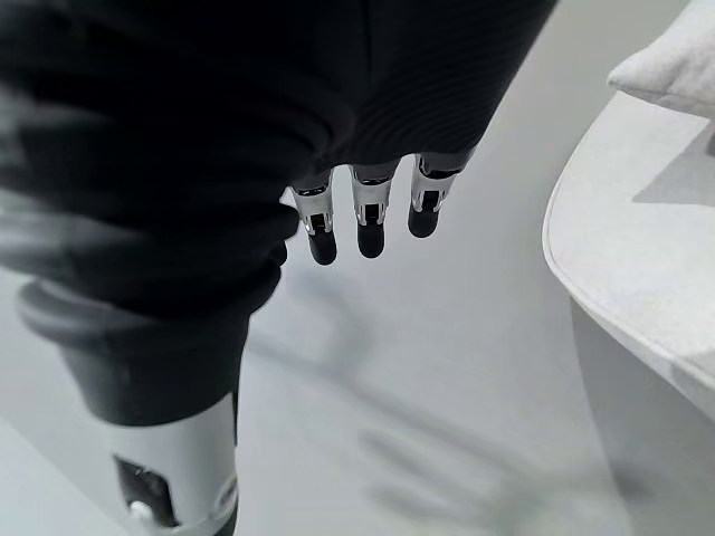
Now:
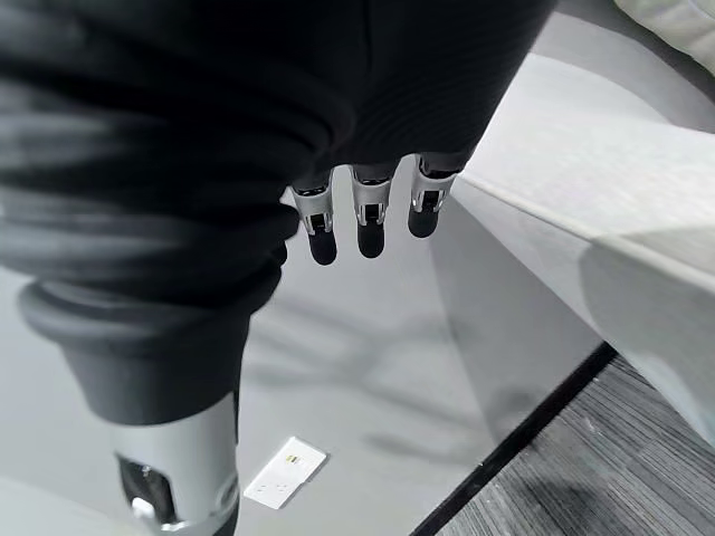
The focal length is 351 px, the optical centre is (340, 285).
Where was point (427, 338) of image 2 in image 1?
[545, 502]
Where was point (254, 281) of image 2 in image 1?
on the gripper
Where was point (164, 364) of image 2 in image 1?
on the gripper
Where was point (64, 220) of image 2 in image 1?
on the gripper
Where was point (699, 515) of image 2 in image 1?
out of view
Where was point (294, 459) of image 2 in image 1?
out of view
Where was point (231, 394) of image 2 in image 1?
on the gripper
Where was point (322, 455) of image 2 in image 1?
out of view
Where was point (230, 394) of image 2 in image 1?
on the gripper
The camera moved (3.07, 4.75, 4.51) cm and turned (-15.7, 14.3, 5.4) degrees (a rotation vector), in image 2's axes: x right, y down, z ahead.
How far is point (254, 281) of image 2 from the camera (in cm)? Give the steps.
In image 1: it moves with the camera, so can't triangulate
Estimated depth ≈ 6.4 cm
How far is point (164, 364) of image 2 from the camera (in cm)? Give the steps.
In image 1: it moves with the camera, so can't triangulate
Estimated depth ≈ 5.6 cm
